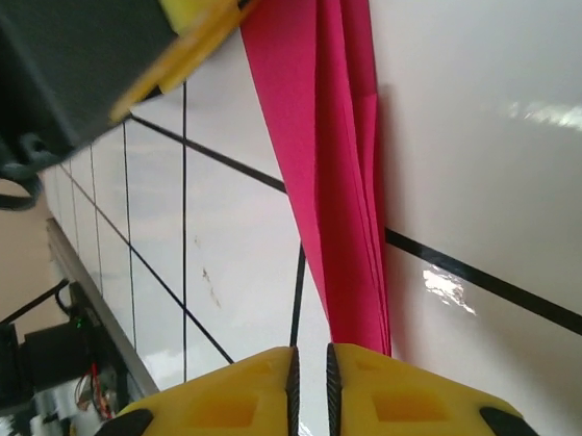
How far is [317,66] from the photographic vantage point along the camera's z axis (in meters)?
0.119

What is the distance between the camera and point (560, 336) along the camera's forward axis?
0.270 ft

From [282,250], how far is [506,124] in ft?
0.306

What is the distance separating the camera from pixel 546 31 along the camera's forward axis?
0.076 m

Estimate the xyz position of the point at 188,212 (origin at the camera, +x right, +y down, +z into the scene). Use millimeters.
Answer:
(-54, -3, 222)

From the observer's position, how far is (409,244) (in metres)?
0.109

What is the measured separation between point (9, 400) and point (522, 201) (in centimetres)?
47.4

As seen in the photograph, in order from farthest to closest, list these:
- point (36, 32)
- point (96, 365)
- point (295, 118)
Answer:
point (96, 365), point (295, 118), point (36, 32)

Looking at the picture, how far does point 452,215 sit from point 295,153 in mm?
56

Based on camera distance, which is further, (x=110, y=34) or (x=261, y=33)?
(x=261, y=33)

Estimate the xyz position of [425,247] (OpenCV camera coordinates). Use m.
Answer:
(0.035, 0.008, 0.106)

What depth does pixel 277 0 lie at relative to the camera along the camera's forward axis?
127mm

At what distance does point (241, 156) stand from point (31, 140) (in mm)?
83

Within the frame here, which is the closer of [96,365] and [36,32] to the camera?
[36,32]

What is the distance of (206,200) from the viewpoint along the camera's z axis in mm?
203

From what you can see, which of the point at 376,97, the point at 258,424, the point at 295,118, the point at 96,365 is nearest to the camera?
the point at 258,424

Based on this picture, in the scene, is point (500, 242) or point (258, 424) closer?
point (258, 424)

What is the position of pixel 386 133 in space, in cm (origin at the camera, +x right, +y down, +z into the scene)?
(2.6, -2.3, 11.0)

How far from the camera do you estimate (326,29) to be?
11.4cm

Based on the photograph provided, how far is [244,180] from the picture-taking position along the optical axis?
0.172 metres

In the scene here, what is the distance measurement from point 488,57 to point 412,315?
0.221 ft

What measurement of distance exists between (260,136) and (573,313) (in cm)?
11.5

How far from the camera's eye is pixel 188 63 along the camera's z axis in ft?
0.467
